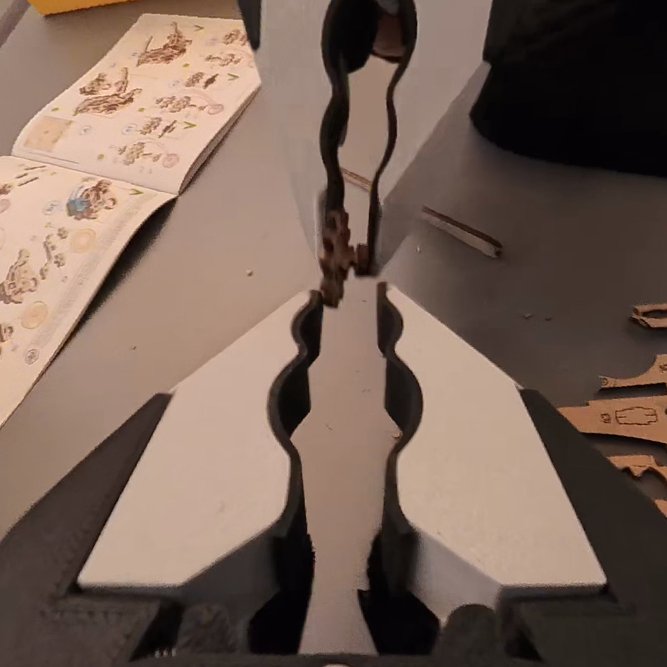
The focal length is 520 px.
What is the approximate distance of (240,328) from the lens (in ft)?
0.763

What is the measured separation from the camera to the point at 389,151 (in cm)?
14.3

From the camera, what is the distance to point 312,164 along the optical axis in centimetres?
14.6

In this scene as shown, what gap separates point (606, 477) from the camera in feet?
0.249

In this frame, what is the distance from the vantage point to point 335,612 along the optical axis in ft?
0.547

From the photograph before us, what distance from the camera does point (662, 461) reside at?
16.6cm

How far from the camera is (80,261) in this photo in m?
0.269
